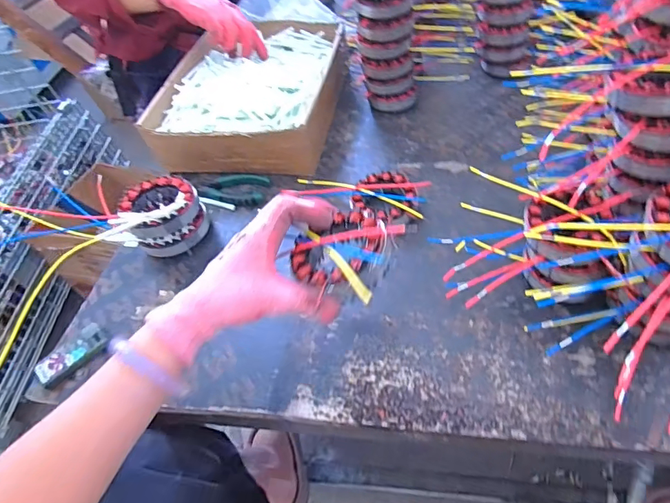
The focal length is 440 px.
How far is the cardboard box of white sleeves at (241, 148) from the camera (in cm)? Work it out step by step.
Endpoints: (138, 121), (333, 121)
Actual span ≈ 31.9 cm
Span in the image = 333 - 138 = 195 px
Depth = focal length * actual span / span in the image = 440 * 31.9 / 195 = 72.0 cm
